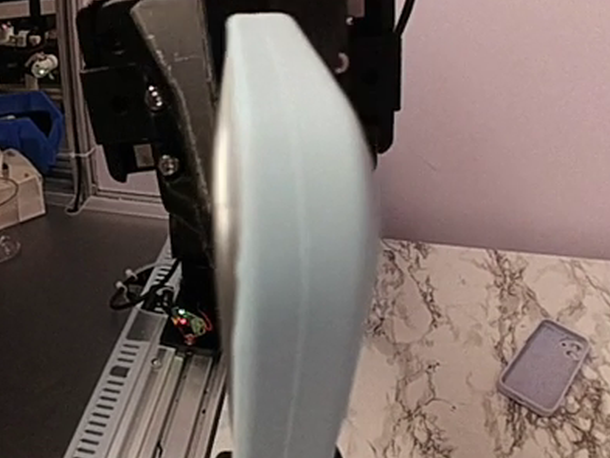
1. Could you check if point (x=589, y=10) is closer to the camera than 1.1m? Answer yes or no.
Yes
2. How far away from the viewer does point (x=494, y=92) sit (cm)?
Approximately 71.7cm
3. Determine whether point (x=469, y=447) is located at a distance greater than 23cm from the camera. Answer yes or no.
Yes
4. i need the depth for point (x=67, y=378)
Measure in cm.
Approximately 50.7cm
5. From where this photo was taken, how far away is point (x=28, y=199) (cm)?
Approximately 72.3cm
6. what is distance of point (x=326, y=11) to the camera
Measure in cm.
Approximately 13.5cm
